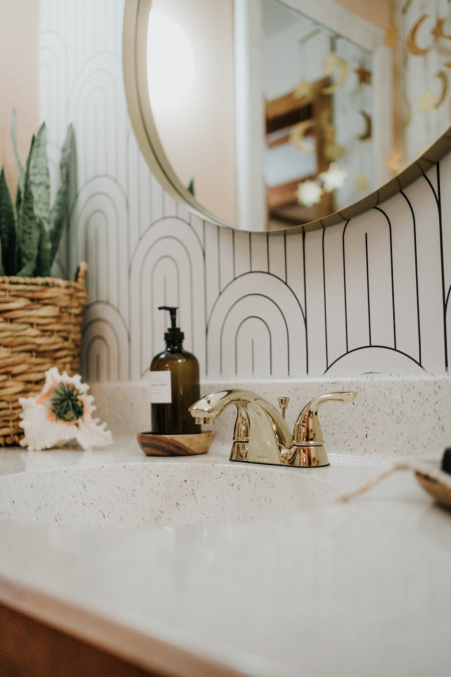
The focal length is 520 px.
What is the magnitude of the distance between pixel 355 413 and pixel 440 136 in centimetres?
36

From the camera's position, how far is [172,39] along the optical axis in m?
0.97

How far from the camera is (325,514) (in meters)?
0.41

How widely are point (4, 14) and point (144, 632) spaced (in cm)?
139

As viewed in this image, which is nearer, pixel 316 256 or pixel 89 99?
pixel 316 256

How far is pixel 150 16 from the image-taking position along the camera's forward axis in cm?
99

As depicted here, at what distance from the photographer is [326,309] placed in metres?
0.75

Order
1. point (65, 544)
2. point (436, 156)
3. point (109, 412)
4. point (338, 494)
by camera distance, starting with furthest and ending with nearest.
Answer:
point (109, 412) → point (436, 156) → point (338, 494) → point (65, 544)

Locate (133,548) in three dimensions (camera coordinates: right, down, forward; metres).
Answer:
(-0.06, 0.14, 0.34)

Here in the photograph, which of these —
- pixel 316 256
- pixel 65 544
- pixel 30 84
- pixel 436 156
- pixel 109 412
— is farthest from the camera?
pixel 30 84

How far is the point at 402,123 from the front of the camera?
66 cm

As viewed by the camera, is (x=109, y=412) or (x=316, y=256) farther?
(x=109, y=412)

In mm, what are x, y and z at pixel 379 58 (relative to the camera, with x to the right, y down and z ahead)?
(201, -366, 681)

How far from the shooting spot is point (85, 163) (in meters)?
1.18

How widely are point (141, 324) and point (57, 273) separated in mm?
333

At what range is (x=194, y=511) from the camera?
0.67 meters

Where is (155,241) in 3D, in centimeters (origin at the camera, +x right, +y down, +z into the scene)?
(-13, -19, 101)

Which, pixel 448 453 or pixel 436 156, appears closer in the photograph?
pixel 448 453

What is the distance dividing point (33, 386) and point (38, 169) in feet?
1.39

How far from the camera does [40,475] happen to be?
0.67 metres

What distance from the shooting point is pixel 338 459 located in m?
0.69

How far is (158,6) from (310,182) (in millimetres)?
523

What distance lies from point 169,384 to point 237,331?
0.15 m
